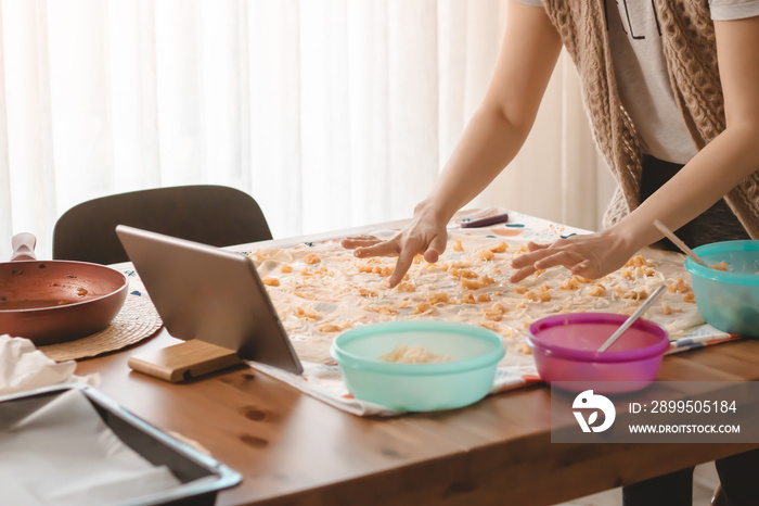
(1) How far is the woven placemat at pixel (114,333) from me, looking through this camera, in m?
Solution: around 1.84 m
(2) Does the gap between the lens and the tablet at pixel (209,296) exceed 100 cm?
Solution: yes
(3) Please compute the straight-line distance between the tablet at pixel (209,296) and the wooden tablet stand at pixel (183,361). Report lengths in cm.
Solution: around 9 cm
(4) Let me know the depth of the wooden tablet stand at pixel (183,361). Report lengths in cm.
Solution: around 168 cm
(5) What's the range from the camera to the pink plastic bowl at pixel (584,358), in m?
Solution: around 1.55 m
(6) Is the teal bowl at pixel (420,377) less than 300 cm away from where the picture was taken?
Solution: yes
